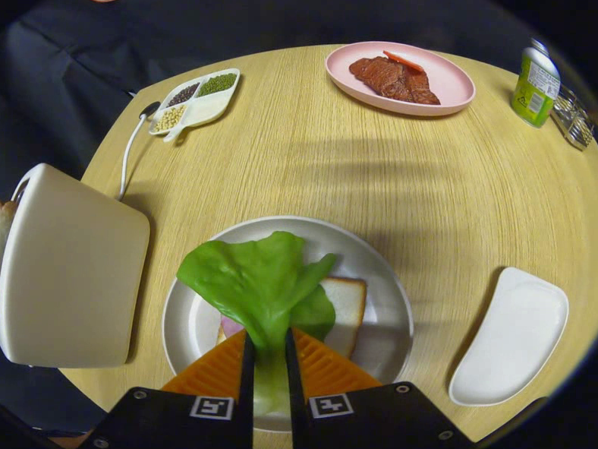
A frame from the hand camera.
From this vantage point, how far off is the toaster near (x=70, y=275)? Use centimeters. 14.1 centimeters
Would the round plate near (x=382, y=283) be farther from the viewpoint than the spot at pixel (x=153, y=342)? no
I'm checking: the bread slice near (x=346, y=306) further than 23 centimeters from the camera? no
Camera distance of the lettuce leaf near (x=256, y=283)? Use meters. 0.150 meters
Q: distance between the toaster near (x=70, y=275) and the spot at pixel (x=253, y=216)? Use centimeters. 18.8 centimeters
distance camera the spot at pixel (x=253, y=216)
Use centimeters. 24.3 centimeters
